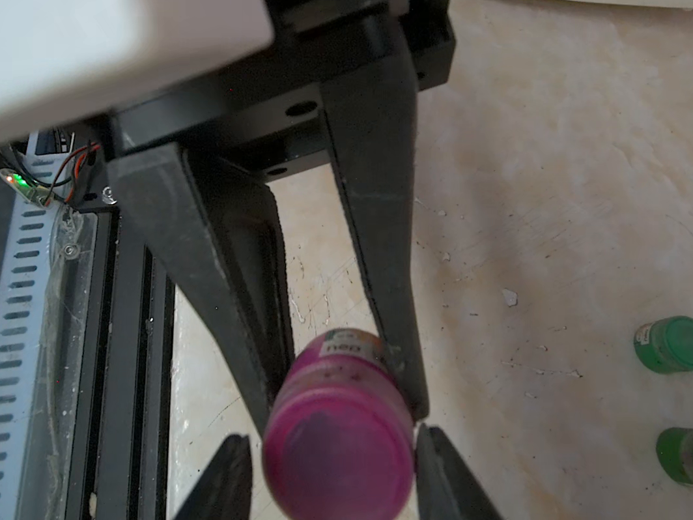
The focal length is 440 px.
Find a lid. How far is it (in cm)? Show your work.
Position in the image: (339, 472)
Edge pixels: (263, 463), (413, 463)
Apparent size = 413 - 263 = 150 px
Real size ~ 3.2 cm
Depth = focal length * real size / apparent size = 440 * 3.2 / 150 = 9.4 cm
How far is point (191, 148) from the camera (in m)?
0.105
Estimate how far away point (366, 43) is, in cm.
8.9
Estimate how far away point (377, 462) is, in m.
0.092
